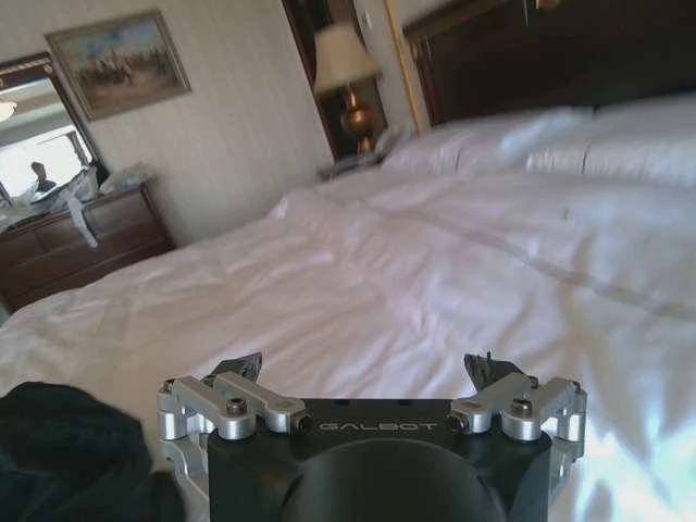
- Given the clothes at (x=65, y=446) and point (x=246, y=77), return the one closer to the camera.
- The clothes at (x=65, y=446).
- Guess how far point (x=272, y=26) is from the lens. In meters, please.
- Approximately 3.557 m.
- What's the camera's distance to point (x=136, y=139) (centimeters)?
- Approximately 336.8 cm.
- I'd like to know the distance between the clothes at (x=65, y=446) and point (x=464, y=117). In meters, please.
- Approximately 2.042 m.
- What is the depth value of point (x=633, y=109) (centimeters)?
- Approximately 119.4 cm.
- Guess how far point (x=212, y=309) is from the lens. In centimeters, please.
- Approximately 101.3 cm.
